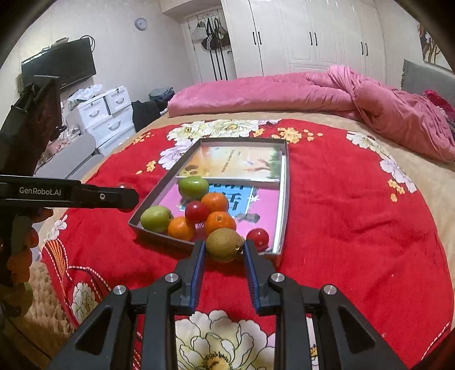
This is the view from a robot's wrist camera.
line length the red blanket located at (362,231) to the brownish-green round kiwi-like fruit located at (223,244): 227 mm
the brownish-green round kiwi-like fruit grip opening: 24 mm
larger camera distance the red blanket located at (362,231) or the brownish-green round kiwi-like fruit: the red blanket
